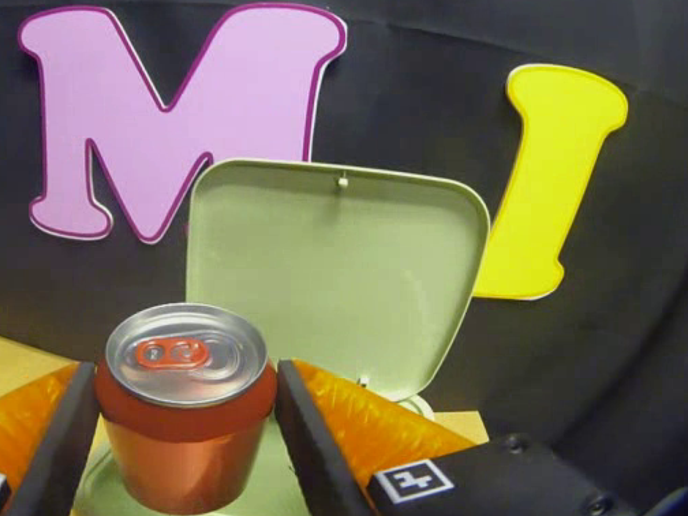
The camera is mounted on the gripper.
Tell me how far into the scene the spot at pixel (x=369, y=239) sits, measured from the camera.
26.8 cm
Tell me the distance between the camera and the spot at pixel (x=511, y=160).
41.0 cm
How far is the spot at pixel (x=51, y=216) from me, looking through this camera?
43.4 cm
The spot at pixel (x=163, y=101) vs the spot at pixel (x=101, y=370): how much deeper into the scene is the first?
24.8 cm
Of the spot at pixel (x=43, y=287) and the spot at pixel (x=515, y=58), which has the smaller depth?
The spot at pixel (x=515, y=58)
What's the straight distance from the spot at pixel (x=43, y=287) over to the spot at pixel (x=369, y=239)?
49.4 cm
